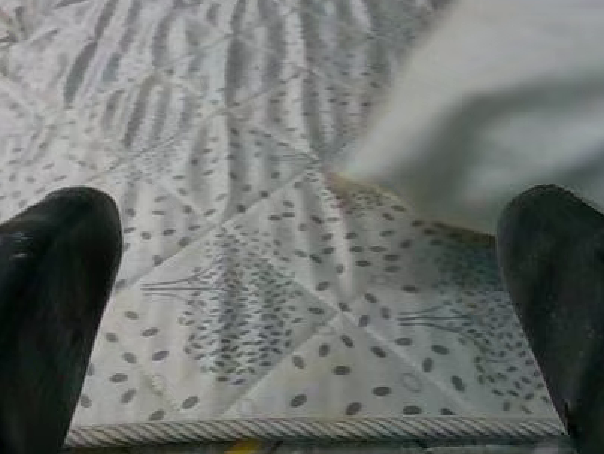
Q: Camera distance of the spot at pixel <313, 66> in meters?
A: 0.546
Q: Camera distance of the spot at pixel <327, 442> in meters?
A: 0.298
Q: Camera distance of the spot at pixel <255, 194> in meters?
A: 0.415
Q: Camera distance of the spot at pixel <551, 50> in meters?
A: 0.295
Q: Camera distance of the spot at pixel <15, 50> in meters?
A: 0.567
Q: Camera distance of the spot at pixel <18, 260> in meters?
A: 0.070
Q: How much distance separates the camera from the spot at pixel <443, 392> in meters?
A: 0.313
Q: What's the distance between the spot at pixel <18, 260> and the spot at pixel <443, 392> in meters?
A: 0.276
